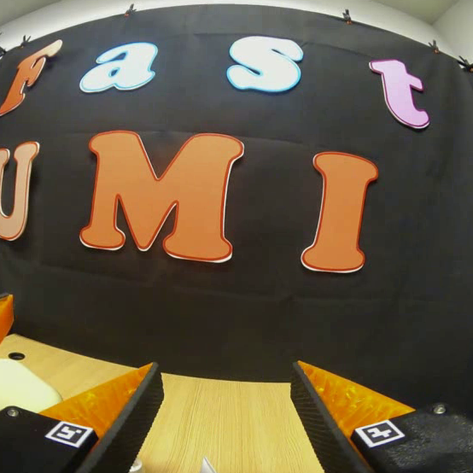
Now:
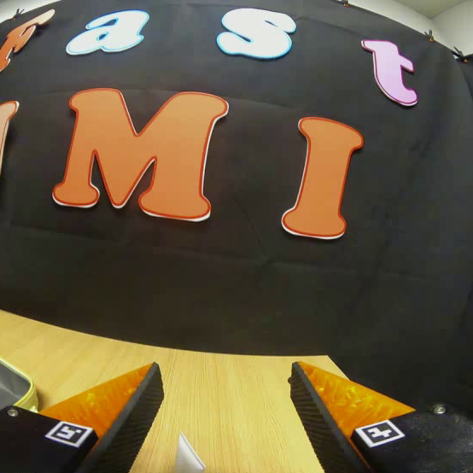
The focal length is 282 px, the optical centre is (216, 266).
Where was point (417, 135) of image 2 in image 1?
[430, 158]
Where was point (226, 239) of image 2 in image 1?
[248, 278]
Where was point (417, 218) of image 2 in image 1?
[435, 243]
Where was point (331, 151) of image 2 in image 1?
[347, 185]
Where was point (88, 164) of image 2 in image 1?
[112, 208]
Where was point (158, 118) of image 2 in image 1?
[176, 162]
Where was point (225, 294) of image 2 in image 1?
[250, 329]
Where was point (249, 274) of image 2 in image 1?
[272, 310]
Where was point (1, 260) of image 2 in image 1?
[32, 296]
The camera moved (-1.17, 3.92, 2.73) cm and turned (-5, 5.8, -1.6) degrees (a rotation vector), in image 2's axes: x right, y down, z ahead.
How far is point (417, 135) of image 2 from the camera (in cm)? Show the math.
Same point in image 1: (430, 158)
Lens distortion: too large to triangulate
Estimated depth: about 51.8 cm
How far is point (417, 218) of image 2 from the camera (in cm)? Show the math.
Same point in image 1: (435, 243)
Lens distortion: too large to triangulate
Estimated depth: about 58.5 cm
